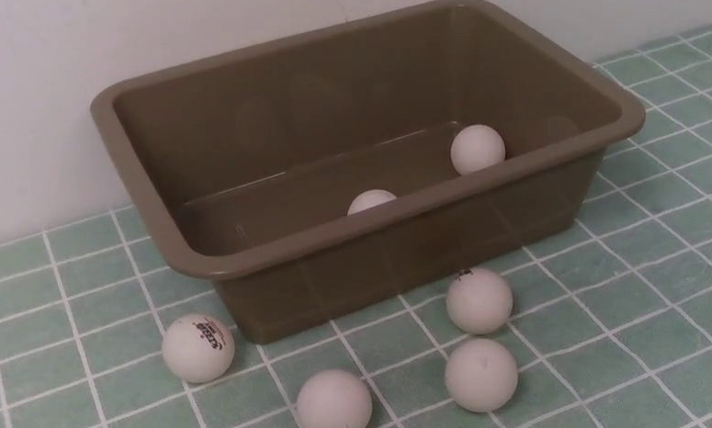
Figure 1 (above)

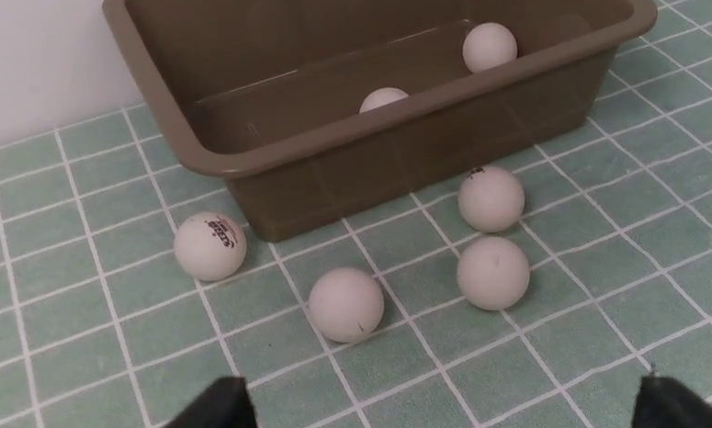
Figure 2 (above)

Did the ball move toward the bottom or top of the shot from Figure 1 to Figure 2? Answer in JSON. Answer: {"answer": "top"}
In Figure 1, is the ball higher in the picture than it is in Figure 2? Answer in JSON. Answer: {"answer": "no"}
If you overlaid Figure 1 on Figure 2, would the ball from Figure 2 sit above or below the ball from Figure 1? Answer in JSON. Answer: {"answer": "above"}
